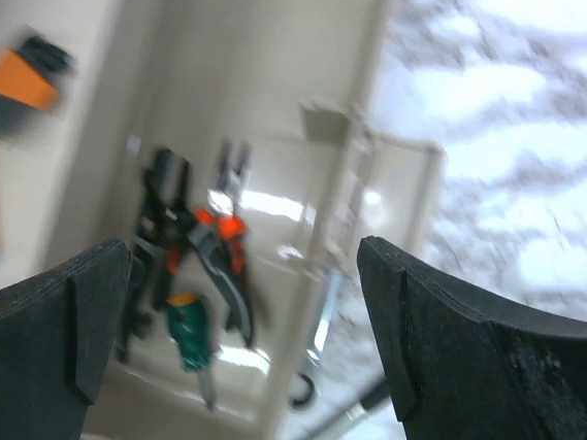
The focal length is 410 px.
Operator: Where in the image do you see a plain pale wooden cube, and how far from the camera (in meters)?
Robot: I don't see a plain pale wooden cube.
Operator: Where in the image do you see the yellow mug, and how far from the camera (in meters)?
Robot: This image doesn't seem to have a yellow mug in it.
